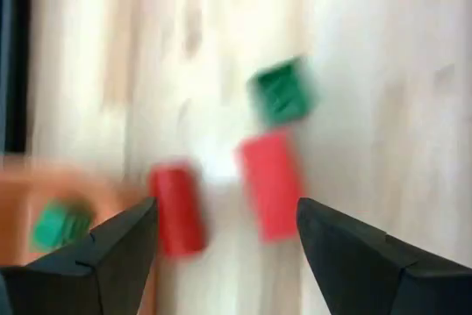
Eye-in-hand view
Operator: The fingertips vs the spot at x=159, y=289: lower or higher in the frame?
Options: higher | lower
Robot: higher
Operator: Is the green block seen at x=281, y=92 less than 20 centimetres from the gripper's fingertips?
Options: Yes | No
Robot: Yes
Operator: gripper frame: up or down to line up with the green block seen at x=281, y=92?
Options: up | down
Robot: up
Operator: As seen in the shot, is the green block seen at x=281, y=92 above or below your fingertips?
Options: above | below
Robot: above
